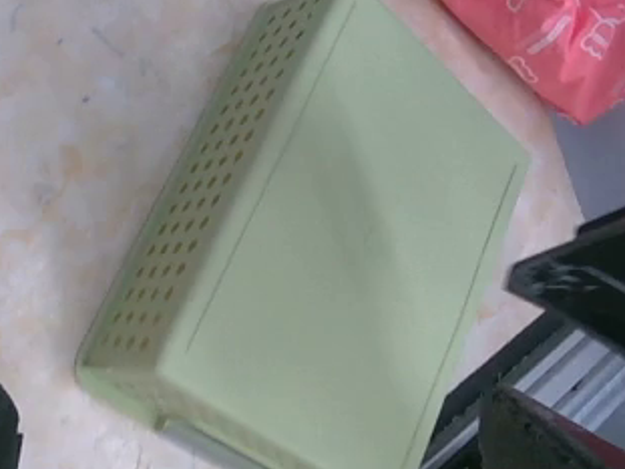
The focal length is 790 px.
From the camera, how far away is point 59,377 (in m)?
0.429

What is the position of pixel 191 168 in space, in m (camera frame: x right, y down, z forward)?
(-0.073, -0.040, 0.474)

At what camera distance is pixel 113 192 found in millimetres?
462

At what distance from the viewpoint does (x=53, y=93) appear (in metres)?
0.446

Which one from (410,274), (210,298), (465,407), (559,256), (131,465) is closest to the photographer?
(559,256)

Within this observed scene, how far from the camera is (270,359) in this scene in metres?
0.417

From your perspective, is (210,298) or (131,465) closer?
(210,298)

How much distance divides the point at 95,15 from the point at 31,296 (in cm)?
17.2

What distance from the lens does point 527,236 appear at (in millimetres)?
690

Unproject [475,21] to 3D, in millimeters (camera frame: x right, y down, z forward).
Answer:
(125, -164, 636)

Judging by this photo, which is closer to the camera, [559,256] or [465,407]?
[559,256]

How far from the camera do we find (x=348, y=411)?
447 millimetres

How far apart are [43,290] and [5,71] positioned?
0.123 meters

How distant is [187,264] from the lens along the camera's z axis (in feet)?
1.348

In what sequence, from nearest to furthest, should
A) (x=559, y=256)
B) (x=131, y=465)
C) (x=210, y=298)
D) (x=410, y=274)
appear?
(x=559, y=256) < (x=210, y=298) < (x=131, y=465) < (x=410, y=274)

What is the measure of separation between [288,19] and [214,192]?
13.1 centimetres

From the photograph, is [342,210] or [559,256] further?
[342,210]

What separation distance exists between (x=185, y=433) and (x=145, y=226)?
128mm

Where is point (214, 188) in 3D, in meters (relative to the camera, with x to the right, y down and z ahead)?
(-0.056, -0.025, 0.441)

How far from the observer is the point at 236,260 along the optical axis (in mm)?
411

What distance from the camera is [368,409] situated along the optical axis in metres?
0.457

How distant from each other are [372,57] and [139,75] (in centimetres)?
14.2

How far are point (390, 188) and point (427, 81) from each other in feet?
0.257
